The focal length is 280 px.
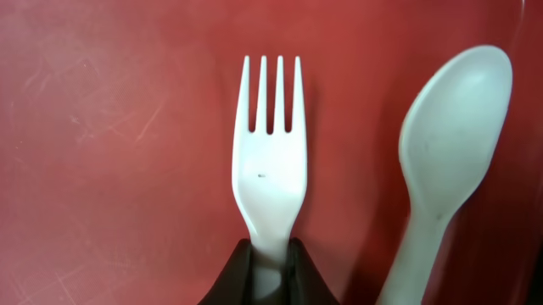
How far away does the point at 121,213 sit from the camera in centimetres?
9.8

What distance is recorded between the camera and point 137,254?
9.8 cm

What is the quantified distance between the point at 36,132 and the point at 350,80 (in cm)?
11.3

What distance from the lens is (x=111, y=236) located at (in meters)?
0.098

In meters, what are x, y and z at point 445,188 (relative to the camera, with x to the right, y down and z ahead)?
(0.058, 0.012, 0.090)

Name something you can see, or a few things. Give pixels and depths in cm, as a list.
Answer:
- white fork (271,165): 9.2 cm
- white spoon (445,161): 9.0 cm

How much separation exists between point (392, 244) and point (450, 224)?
2.1 centimetres

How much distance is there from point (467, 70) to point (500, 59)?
0.011 meters

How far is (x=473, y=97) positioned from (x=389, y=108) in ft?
0.085

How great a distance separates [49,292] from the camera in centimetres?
9.7

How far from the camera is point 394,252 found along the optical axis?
0.327 feet

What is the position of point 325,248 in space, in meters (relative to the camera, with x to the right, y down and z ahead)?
(0.020, 0.035, 0.099)

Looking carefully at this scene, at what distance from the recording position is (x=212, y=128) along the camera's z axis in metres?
0.098

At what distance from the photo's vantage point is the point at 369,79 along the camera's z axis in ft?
0.323

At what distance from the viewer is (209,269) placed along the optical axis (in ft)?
0.324
